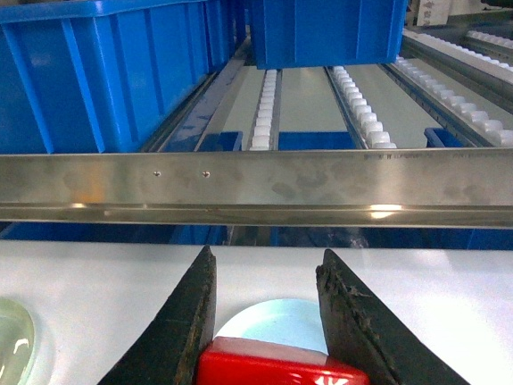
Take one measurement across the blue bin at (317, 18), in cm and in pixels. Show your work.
True size ≈ 32.2 cm
Edge pixels: (250, 22), (404, 14)
Size in pixels = √((404 - 250)² + (22 - 14)²) = 154 px
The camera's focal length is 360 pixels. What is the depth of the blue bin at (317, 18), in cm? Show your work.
Depth = focal length × true size / size in pixels = 360 × 32.2 / 154 = 75.3 cm
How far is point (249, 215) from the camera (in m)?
0.405
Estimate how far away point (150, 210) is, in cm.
42.3
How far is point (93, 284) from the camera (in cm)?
47.6
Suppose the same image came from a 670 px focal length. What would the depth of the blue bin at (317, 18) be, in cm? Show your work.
Depth = focal length × true size / size in pixels = 670 × 32.2 / 154 = 140.1 cm
